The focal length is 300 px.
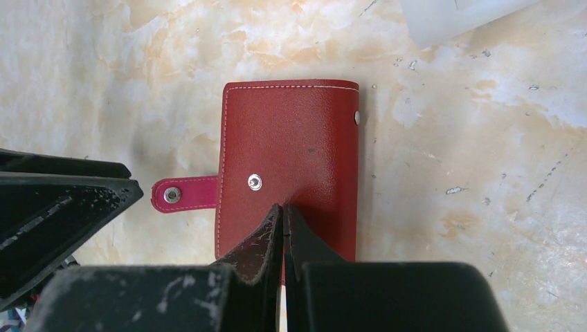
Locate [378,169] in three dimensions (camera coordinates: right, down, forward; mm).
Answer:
(41, 1, 145)

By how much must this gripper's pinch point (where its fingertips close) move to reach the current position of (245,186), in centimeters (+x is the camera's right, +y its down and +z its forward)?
(-2.2, -1.1, 1.3)

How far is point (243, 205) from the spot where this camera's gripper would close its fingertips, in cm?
2.7

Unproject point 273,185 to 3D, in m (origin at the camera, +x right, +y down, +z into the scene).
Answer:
(-0.011, 0.009, 0.153)

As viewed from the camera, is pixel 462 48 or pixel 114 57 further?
pixel 114 57

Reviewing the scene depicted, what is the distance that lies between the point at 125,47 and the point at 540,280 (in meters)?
0.30

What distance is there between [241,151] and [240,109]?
23 millimetres

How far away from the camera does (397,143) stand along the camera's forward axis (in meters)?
0.14

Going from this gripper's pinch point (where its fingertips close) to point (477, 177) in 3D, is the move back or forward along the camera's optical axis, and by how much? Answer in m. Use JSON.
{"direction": "back", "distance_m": 0.024}

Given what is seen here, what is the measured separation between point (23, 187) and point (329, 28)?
17.5 centimetres

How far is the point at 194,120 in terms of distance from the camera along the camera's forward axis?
0.674ft

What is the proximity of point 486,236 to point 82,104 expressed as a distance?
33.0 cm

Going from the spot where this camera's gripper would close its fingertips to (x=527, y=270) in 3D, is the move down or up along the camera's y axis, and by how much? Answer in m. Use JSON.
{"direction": "down", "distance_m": 0.020}

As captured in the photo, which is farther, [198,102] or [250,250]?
[198,102]

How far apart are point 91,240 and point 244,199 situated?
0.675 ft

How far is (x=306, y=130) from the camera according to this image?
14.3 cm

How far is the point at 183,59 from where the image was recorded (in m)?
0.21

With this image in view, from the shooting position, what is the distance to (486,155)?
0.403 ft

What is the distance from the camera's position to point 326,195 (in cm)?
14.0

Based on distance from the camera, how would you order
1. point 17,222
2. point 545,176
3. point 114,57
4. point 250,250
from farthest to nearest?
1. point 114,57
2. point 17,222
3. point 545,176
4. point 250,250

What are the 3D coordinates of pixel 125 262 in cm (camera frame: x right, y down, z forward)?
(-14.2, 8.0, 25.1)

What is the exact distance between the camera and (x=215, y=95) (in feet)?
0.64

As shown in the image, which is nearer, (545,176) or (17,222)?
(545,176)

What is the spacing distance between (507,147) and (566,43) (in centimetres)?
4.2

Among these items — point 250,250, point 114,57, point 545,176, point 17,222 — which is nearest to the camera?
point 250,250

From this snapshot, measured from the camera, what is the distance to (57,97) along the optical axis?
0.985 ft

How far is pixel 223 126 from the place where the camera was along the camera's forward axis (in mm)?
167
